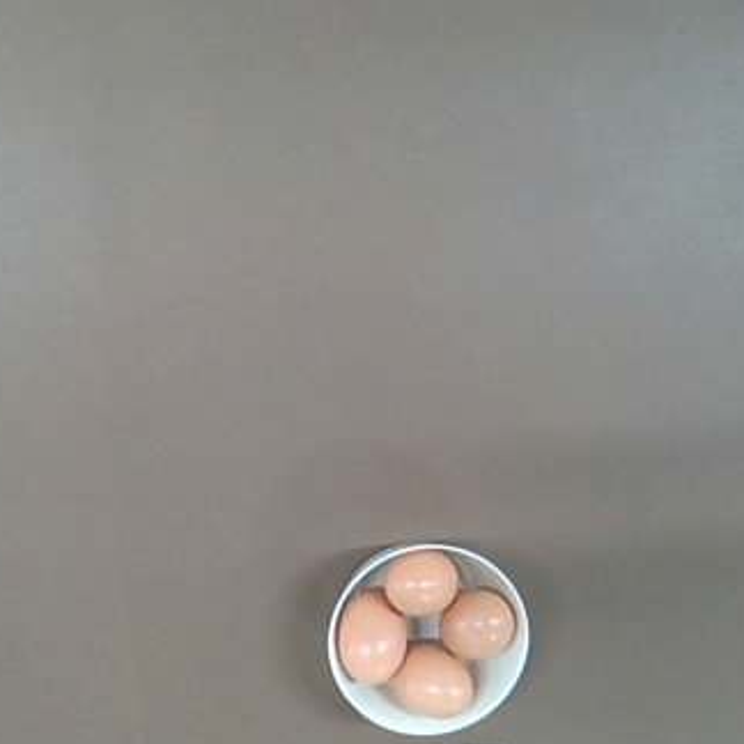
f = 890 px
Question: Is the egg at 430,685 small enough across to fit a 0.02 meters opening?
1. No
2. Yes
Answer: 1

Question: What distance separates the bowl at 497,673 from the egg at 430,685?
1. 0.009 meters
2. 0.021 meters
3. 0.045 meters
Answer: 3

